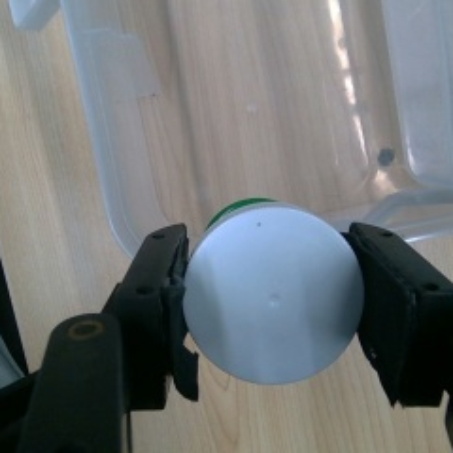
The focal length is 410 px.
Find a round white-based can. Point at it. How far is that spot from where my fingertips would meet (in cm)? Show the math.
Where the fingertips would meet: at (265, 250), depth ≈ 11.2 cm
Round white-based can: at (268, 293), depth ≈ 8.4 cm
Forward = object depth - fingertip depth = 8.4 - 11.2 = -2.8 cm
Right of the fingertips ≈ -0.2 cm
Down from the fingertips ≈ 0.7 cm
Distance = √(forward² + right² + down²) = √((-2.8)² + (-0.2)² + 0.7²) = 2.9 cm
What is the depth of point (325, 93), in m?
0.26
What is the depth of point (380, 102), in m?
0.26
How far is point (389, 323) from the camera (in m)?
0.07
